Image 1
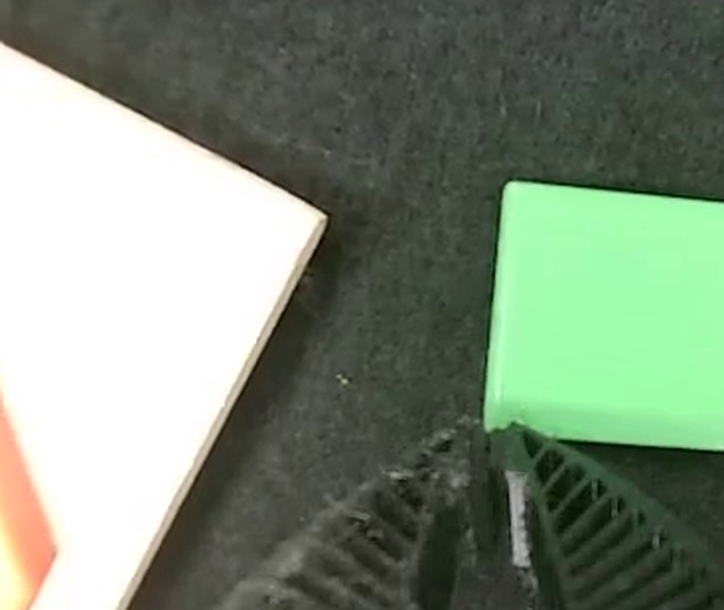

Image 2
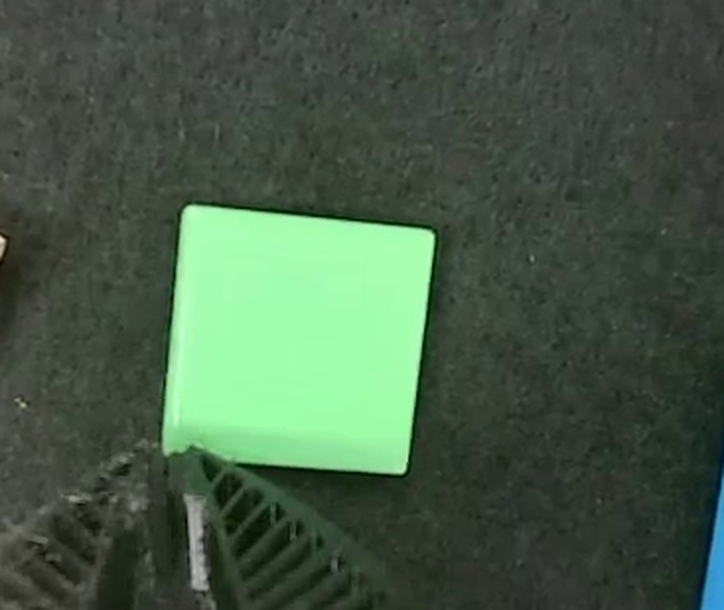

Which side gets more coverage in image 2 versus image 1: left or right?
right

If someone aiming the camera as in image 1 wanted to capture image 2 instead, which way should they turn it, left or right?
right

